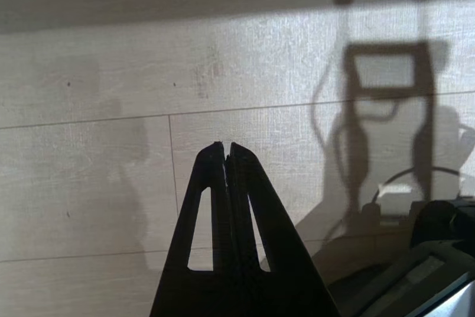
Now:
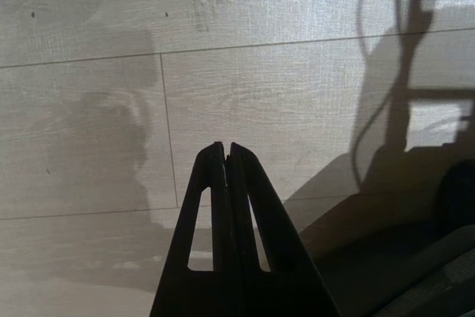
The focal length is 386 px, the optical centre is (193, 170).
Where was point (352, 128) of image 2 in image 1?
[330, 177]
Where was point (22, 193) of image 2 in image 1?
[43, 235]
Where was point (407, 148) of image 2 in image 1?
[380, 194]
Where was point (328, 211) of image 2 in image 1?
[317, 253]
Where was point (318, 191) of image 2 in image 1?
[306, 234]
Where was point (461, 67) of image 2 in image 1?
[409, 126]
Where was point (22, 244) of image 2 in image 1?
[38, 285]
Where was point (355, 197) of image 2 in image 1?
[338, 240]
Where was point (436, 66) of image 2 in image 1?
[394, 125]
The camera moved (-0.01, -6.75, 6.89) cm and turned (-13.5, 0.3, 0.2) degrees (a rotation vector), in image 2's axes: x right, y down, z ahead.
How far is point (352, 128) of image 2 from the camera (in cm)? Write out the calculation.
In image 1: (330, 177)
Lens distortion: small
With the camera's turn undone = (330, 177) rotated by (13.5, -0.3, -0.2) degrees = (331, 84)
Parallax in y = 84 - 128 = -44 px
Pixels from centre = 84 - 170 = -86 px
Depth = (focal length · move down - pixels from centre · move ahead) / parallax = (386 · (-6.75) - (-86) · 6.89) / (-44) = (-2605.5 - (-592.54)) / (-44) = -2012.96 / (-44) = 45.7 cm
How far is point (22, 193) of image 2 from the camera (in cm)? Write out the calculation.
In image 1: (43, 235)
Lens distortion: small
With the camera's turn undone = (43, 235) rotated by (13.5, -0.3, -0.2) degrees = (43, 144)
Parallax in y = 144 - 193 = -49 px
Pixels from centre = 144 - 170 = -26 px
Depth = (focal length · move down - pixels from centre · move ahead) / parallax = (386 · (-6.75) - (-26) · 6.89) / (-49) = (-2605.5 - (-179.14)) / (-49) = -2426.36 / (-49) = 49.5 cm
